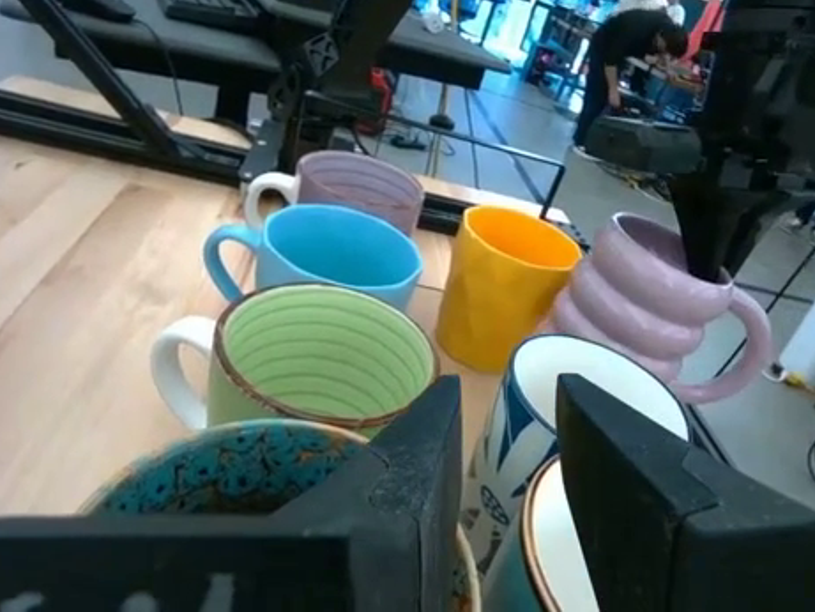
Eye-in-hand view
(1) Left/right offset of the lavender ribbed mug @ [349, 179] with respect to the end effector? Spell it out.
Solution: Left: ninety-one millimetres.
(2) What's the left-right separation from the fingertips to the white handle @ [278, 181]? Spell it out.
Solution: Left: one hundred thirty-four millimetres.
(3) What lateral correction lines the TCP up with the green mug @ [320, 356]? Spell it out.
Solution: Left: seventy-six millimetres.
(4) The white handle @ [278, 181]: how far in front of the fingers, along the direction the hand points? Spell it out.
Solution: Two hundred eighty-nine millimetres.
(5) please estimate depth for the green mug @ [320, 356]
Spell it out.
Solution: Two hundred sixty-five millimetres.
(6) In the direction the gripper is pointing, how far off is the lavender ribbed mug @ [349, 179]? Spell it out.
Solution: Three hundred thirteen millimetres.
